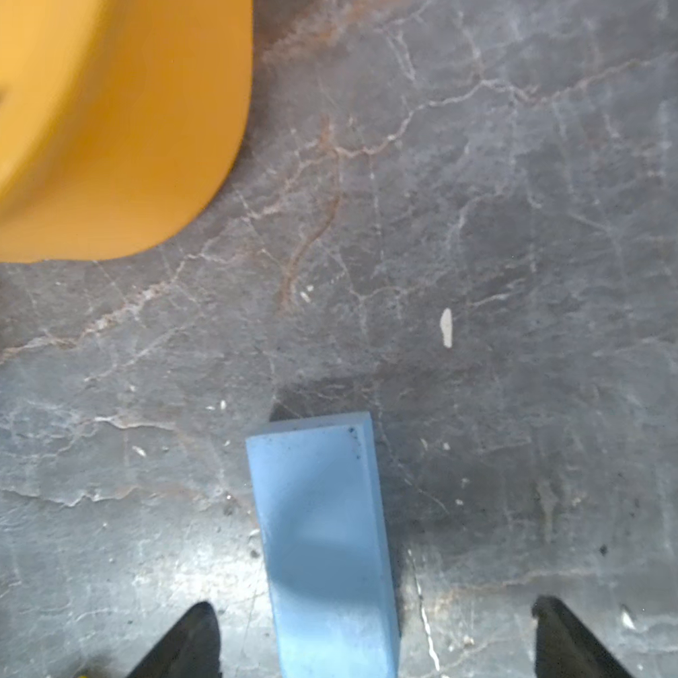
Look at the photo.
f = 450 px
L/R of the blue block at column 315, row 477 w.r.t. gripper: left
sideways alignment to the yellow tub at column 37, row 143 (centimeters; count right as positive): -4.0
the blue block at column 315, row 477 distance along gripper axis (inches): 0.8
